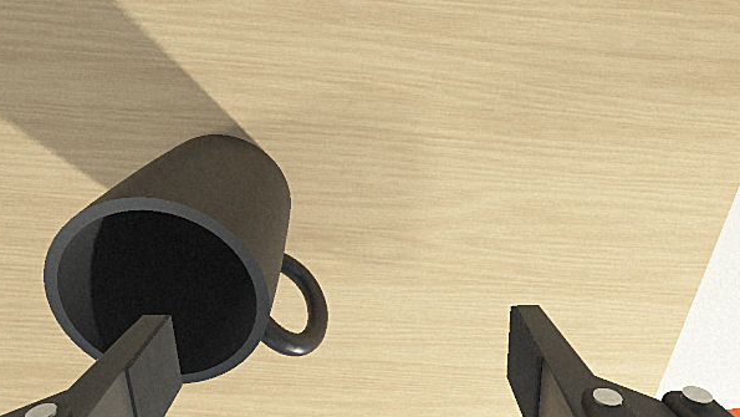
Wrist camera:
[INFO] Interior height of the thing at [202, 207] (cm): 9
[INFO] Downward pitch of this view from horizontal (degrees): 66
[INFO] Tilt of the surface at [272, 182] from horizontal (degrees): 86
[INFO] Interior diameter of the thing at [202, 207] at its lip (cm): 7
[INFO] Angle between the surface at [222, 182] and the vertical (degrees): 2
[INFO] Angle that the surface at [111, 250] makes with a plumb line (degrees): 3
